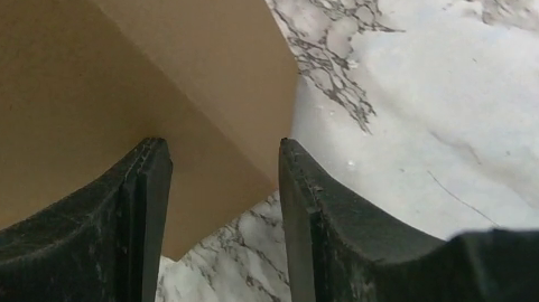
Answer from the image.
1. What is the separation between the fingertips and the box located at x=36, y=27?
7 centimeters
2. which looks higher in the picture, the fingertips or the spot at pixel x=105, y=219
the fingertips
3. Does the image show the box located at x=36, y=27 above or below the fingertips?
above
